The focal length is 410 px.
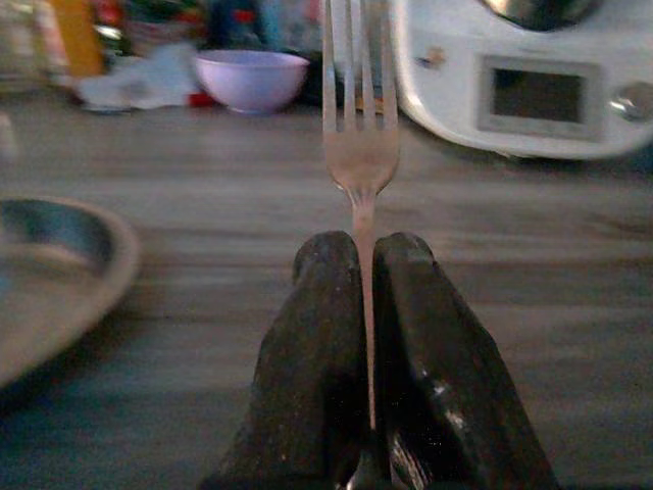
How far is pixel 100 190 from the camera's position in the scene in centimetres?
29.9

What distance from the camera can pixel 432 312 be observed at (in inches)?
2.60

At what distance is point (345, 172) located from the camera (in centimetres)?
12.3

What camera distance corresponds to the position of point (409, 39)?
0.410m

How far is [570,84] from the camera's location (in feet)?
1.271

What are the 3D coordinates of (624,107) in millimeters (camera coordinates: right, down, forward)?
(278, -123, 381)

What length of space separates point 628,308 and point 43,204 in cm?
29.7

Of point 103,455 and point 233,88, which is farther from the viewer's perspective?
point 233,88

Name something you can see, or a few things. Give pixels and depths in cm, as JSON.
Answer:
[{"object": "metal fork", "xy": [361, 155], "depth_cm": 12.3}]

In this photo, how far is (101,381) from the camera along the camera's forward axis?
14.5 cm

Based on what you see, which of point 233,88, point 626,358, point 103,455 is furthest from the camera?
point 233,88

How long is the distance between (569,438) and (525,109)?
13.20 inches

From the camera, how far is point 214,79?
493mm

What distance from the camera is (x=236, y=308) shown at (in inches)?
7.32

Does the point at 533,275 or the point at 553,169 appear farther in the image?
the point at 553,169

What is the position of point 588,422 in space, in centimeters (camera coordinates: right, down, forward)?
(9.1, 6.3, 14.1)

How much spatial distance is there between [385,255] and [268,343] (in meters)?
0.030

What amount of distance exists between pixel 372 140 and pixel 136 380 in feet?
0.383
